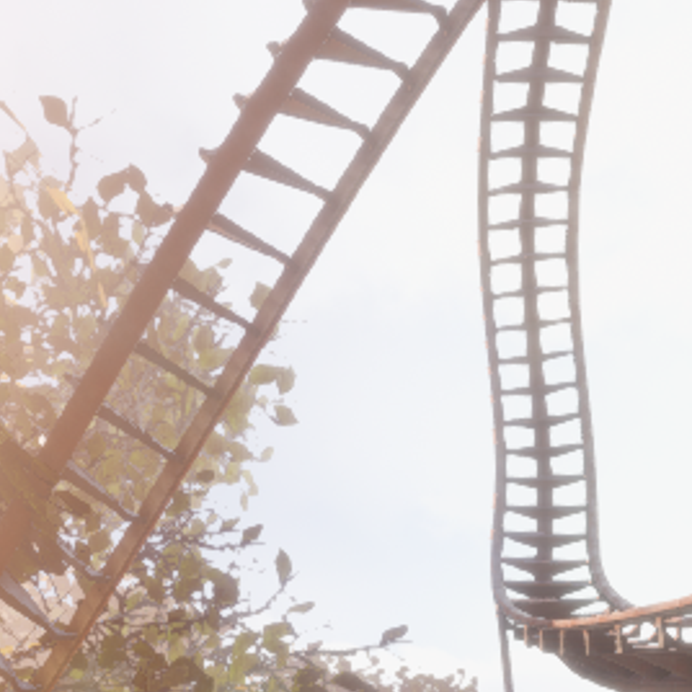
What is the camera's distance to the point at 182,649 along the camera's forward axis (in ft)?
52.3

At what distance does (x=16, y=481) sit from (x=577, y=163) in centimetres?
1498

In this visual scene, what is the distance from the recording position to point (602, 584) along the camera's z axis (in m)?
16.3

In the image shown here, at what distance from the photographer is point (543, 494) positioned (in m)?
20.2

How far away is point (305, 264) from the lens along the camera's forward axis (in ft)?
34.3

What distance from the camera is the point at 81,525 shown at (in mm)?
17121

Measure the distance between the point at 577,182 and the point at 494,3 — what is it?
4.45m

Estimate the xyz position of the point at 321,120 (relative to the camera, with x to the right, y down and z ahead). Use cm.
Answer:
(-32, -261, 1088)

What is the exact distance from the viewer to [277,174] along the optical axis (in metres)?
10.5

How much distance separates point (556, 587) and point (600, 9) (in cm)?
1155

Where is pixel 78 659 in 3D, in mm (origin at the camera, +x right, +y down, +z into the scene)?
(-3800, 4474, 10957)

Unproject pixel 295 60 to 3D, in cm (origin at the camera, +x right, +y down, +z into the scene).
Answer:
(-62, -323, 1073)

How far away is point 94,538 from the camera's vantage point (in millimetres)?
12898

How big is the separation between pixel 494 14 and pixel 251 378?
8.73 meters

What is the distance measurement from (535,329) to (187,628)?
12.9m

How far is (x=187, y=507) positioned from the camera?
36.3 ft

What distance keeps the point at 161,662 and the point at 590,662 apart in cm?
664

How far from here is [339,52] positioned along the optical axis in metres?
11.2
